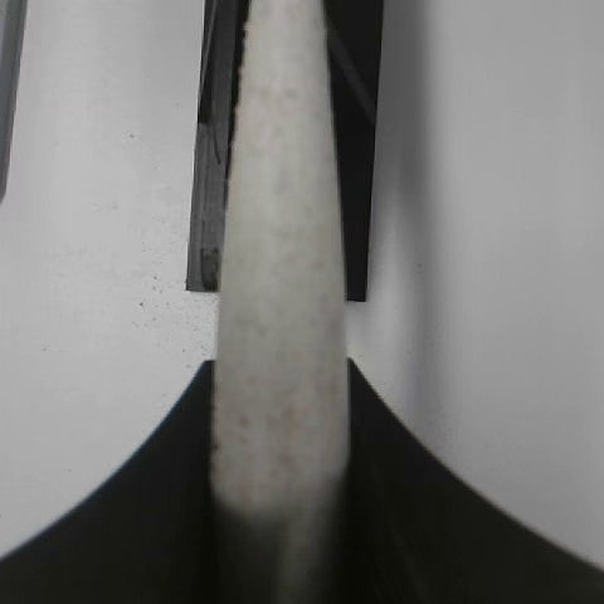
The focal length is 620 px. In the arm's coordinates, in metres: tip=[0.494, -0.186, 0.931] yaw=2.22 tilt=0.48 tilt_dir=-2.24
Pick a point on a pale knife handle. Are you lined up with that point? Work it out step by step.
Pale knife handle: pixel (276, 376)
Going straight down, the gripper lands at: (279, 408)
Error right in the picture ≈ 0.004 m
Error up in the picture ≈ 0.011 m
Picture right, in the arm's axes = (cos(yaw), sin(yaw)) = (cos(2.22), sin(2.22)) = (-0.605, 0.797)
Picture up, in the arm's axes = (-sin(yaw), cos(yaw)) = (-0.797, -0.605)
Move = error right × picture right + error up × picture up = 0.004 × (-0.605, 0.797) + 0.011 × (-0.797, -0.605) = (-0.011, -0.003) m
New position = tip + move = (0.494, -0.186) + (-0.011, -0.003) = (0.483, -0.189) m
Length of the move = √((-0.011)² + (-0.003)²) = 0.011 m
Lined up (within 0.02 m)? 0.011 < 0.02, so yes
